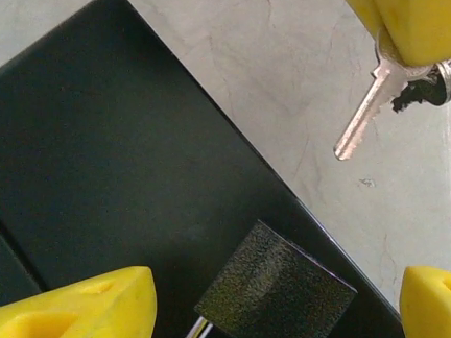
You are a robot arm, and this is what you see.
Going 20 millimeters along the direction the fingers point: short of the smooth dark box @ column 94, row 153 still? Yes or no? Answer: yes
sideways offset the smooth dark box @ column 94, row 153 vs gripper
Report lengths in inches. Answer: That's 2.1 inches left.
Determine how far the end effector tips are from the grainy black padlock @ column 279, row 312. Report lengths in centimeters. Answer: Around 1.4 centimeters, I'd say.
